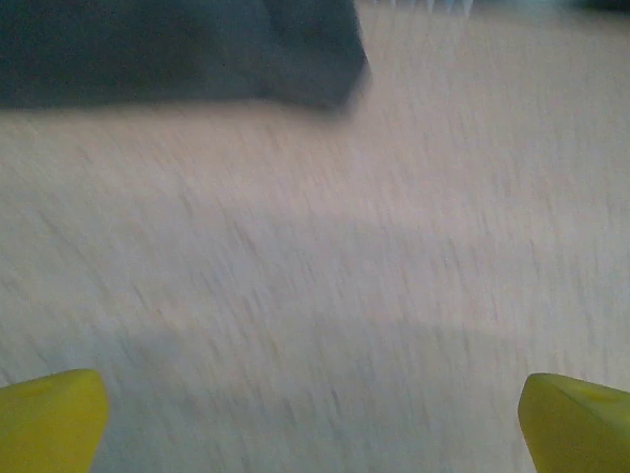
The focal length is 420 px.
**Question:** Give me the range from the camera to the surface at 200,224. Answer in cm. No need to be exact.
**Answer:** Roughly 20 centimetres.

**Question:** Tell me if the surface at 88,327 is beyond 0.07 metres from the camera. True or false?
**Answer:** True

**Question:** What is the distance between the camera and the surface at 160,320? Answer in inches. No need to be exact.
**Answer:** I'd estimate 6 inches.

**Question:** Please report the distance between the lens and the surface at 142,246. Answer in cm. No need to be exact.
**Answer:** Roughly 19 centimetres from the viewpoint.

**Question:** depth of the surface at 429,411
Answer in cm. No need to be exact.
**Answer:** It's 15 centimetres away.

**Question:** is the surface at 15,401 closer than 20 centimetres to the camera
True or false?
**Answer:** True

